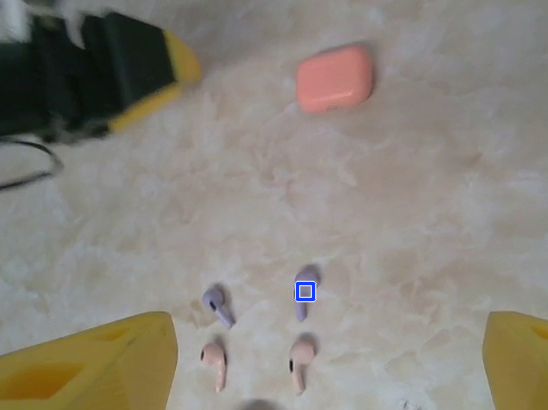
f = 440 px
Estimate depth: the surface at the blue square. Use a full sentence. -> The depth of the surface at the blue square is 29.8 centimeters.
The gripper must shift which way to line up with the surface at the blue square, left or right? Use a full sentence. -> The side of the gripper that the surface at the blue square is on is the left.
